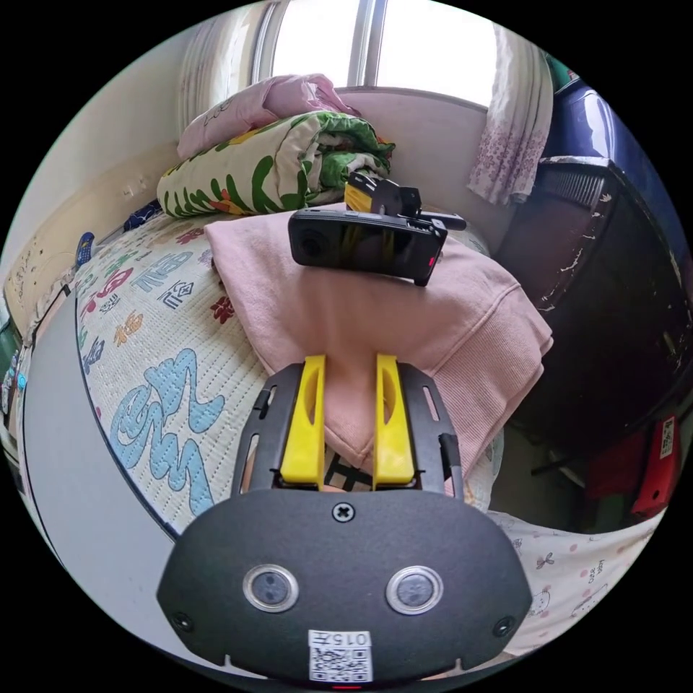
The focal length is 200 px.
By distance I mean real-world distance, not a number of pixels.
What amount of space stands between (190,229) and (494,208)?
1.193 meters

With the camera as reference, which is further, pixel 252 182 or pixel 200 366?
pixel 252 182

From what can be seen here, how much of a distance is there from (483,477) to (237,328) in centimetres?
34.1

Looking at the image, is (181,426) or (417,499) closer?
(417,499)

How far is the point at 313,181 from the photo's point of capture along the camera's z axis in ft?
1.355

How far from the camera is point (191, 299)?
0.259m

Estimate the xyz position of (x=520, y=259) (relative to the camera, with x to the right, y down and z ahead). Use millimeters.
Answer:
(720, -396, 616)

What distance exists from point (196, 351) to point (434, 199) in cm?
100.2

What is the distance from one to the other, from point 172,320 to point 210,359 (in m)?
0.121

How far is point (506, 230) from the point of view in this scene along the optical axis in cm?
65.2

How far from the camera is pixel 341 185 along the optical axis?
1.541 ft

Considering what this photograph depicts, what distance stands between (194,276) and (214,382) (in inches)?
9.86

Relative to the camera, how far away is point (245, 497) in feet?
0.156

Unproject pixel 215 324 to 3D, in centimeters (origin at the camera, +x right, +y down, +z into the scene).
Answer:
(-18.1, -3.9, 23.7)

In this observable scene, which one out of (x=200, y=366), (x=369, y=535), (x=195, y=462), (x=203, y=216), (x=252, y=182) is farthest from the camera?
(x=203, y=216)

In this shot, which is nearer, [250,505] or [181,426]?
[250,505]

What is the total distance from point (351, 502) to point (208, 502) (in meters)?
0.167

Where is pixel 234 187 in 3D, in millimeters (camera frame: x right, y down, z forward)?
(-322, -465, 396)

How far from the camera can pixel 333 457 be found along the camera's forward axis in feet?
0.529

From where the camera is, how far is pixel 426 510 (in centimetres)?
4.5

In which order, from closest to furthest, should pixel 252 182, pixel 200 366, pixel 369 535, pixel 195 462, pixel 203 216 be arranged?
pixel 369 535
pixel 195 462
pixel 200 366
pixel 252 182
pixel 203 216

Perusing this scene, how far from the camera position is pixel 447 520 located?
42 mm

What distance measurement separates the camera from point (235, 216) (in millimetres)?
520
